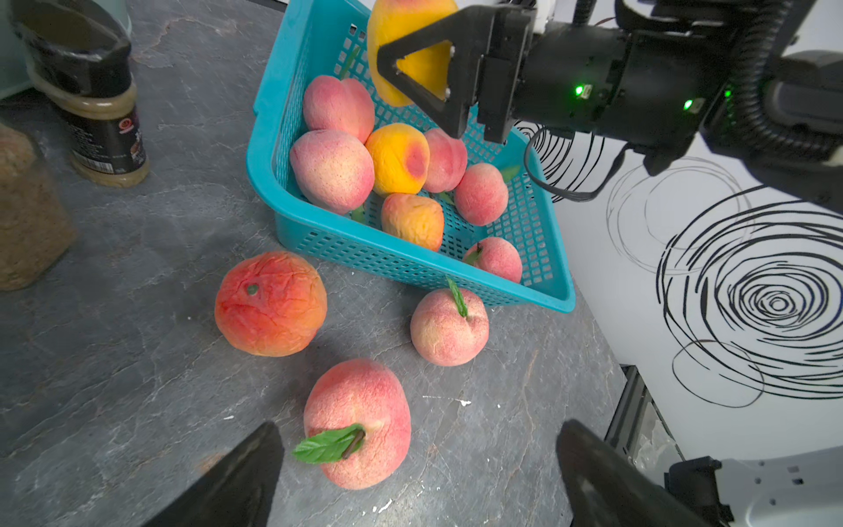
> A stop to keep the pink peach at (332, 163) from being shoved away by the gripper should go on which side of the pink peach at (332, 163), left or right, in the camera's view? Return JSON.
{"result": "left"}
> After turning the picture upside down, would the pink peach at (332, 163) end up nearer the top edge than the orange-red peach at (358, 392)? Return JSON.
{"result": "no"}
